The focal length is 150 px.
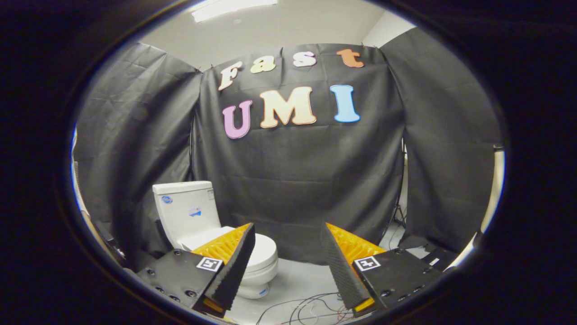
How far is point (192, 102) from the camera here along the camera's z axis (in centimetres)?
97.7

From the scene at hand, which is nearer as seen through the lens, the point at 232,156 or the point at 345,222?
the point at 345,222

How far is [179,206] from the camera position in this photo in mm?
485

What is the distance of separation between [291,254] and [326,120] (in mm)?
1045

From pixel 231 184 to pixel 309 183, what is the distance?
1.942 ft

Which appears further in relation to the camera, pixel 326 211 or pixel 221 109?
pixel 221 109

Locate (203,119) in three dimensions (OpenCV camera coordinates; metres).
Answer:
(-0.770, -0.488, 1.049)

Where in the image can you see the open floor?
[298,282]

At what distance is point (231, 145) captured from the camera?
1.011 metres

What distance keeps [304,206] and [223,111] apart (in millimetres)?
1007

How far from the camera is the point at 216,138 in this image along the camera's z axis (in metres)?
1.040

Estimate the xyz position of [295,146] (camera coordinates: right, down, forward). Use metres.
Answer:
(0.024, -0.145, 0.843)

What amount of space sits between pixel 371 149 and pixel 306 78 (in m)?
0.651

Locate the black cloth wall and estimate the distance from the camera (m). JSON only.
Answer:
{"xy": [306, 180], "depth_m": 0.840}

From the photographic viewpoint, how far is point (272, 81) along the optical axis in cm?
85.5

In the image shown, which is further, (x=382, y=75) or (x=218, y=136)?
(x=218, y=136)

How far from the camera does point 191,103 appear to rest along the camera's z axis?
97.2 centimetres

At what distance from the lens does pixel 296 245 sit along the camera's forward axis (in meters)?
0.884

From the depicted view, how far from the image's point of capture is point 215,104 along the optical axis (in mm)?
1009
